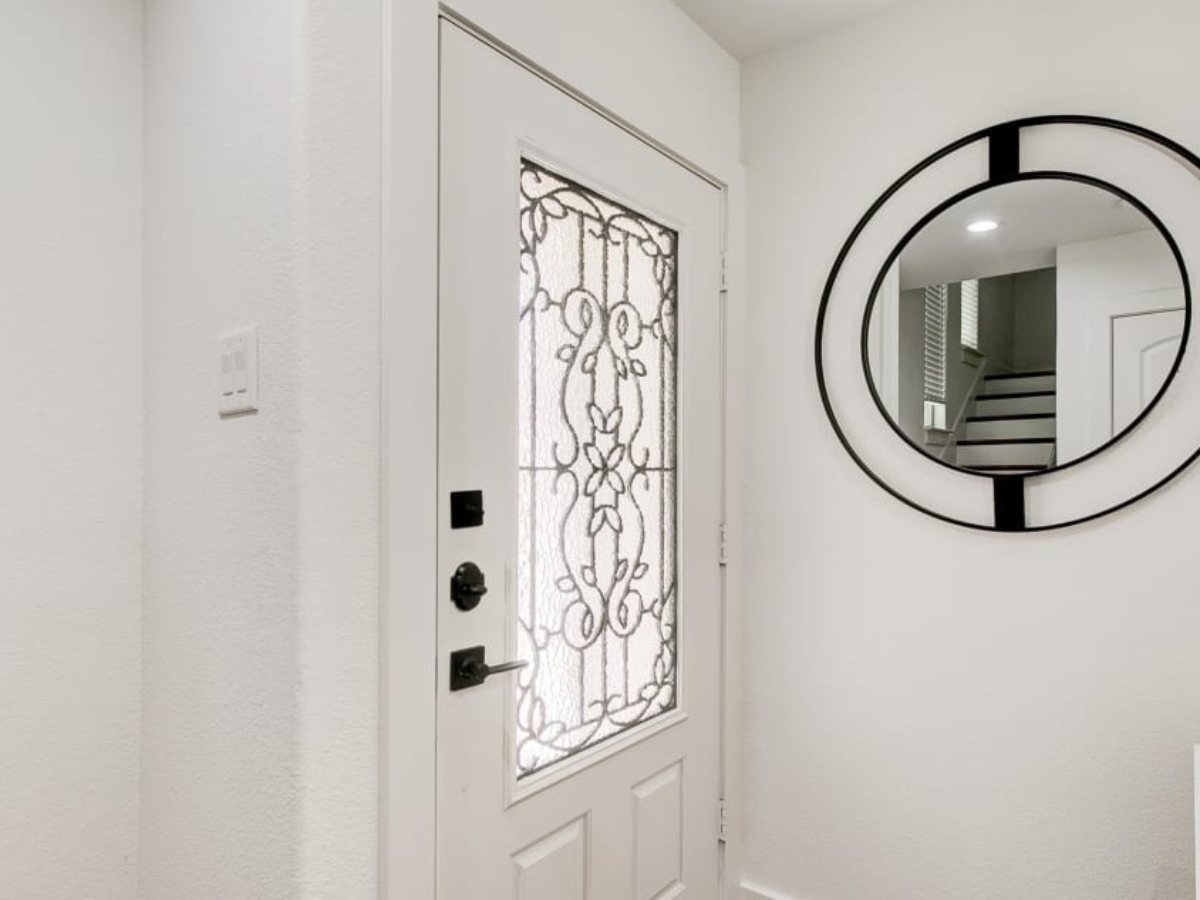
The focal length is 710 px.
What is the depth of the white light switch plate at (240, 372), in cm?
110.1
